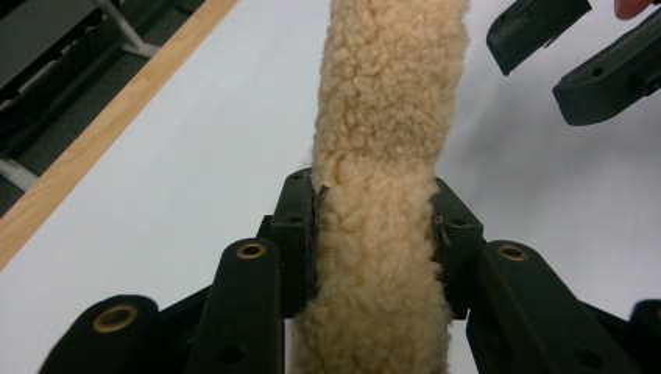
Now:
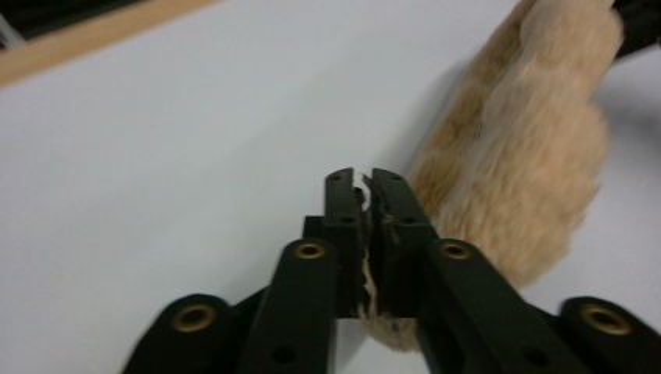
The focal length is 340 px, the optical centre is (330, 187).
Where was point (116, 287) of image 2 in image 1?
out of view
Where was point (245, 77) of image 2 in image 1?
[153, 238]
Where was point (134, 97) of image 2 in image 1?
[52, 310]
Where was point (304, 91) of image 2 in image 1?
[213, 234]
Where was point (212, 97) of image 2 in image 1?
[125, 280]
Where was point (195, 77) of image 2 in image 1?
[105, 258]
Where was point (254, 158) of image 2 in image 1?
hidden
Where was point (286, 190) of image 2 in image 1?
out of view
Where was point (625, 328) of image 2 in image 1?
on the gripper
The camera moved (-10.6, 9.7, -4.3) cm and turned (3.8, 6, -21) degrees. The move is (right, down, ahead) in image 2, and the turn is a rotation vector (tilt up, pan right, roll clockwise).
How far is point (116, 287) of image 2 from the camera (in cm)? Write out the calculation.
Same point in image 1: out of view, so can't triangulate
Depth ≈ 18.6 cm
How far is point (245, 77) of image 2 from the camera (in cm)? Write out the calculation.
Same point in image 1: (153, 238)
Lens distortion: small
With the camera's turn undone = (153, 238) rotated by (-3.8, -6, 21) degrees = (93, 186)
Parallax in x = 93 − 245 = -152 px
Pixels from centre = 93 − 330 = -237 px
Depth = (focal length × move right − pixels from centre × move ahead) / parallax = (340 × (-10.6) − (-237) × (-4.3)) / (-152) = (-3604 − 1019.1) / (-152) = -4623.1 / (-152) = 30.4 cm
